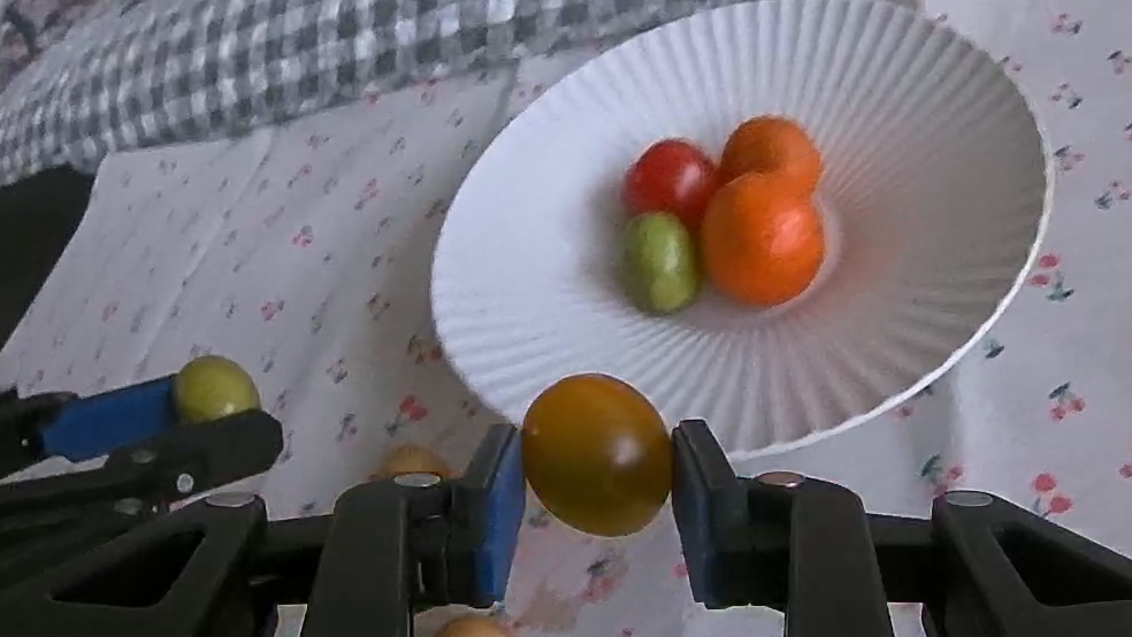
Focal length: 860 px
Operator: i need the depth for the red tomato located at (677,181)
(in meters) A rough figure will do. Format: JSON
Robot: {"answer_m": 0.30}
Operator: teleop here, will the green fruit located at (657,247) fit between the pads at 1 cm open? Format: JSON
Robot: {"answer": false}
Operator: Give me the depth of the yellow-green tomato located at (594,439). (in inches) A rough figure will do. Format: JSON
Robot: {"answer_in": 5}
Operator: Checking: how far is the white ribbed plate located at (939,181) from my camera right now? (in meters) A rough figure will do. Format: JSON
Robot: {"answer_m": 0.27}
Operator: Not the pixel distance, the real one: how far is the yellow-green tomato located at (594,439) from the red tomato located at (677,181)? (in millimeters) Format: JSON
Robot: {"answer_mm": 174}
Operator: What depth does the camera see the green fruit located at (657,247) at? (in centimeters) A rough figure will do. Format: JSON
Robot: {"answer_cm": 28}
